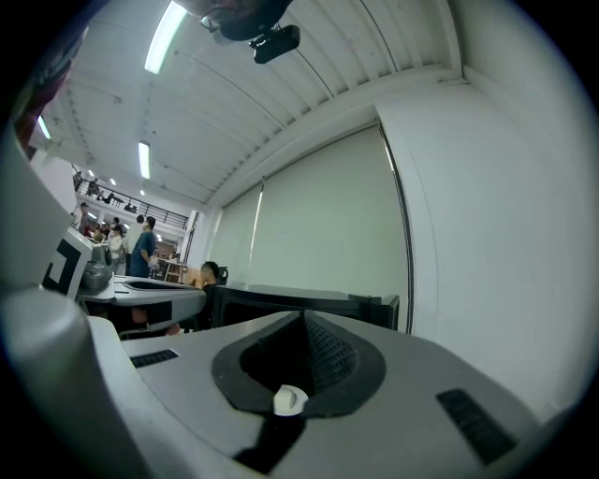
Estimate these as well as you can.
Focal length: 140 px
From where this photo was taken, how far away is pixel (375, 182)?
It's roughly 1209 mm from the lens.
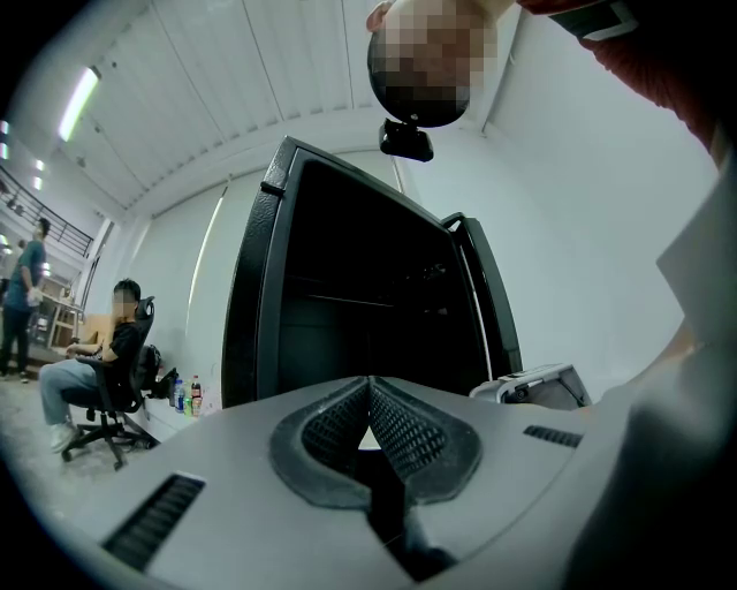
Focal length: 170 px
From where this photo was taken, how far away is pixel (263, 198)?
It's roughly 133 mm from the lens.
